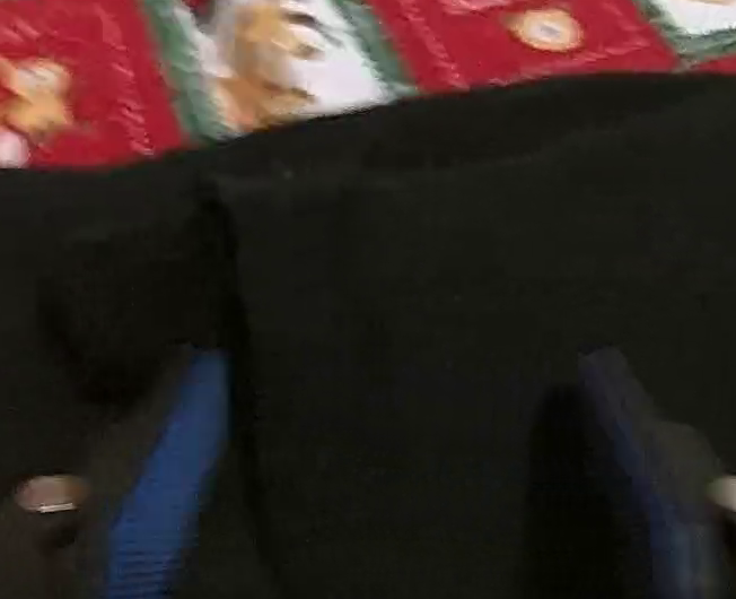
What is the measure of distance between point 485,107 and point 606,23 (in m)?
0.079

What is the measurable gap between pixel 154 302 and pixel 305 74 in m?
0.087

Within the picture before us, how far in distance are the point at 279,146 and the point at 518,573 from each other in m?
0.101

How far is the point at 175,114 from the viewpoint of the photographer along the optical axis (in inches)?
6.66

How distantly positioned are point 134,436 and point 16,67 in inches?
4.72

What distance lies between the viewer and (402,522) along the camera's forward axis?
0.120 m

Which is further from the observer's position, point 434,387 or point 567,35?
point 567,35

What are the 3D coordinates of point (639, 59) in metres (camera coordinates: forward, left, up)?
(0.202, -0.088, 0.076)

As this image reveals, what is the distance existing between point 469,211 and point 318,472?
62mm

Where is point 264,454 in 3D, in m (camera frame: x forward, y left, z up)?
(0.119, 0.018, -0.027)

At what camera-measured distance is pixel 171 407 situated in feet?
0.338

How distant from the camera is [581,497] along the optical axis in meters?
0.125

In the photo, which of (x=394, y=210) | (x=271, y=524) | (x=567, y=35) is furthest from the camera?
(x=567, y=35)

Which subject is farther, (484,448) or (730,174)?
(730,174)

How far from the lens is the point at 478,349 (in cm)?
13.2

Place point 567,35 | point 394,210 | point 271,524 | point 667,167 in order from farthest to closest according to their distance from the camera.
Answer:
point 567,35 → point 667,167 → point 394,210 → point 271,524

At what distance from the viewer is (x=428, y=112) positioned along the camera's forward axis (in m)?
0.163

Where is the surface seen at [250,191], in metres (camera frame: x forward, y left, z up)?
(0.134, 0.023, 0.021)

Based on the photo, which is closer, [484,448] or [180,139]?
[484,448]

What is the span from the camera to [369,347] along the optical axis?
128mm

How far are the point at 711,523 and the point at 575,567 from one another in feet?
0.165

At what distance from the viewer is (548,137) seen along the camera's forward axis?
6.51 inches

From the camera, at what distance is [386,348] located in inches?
5.05
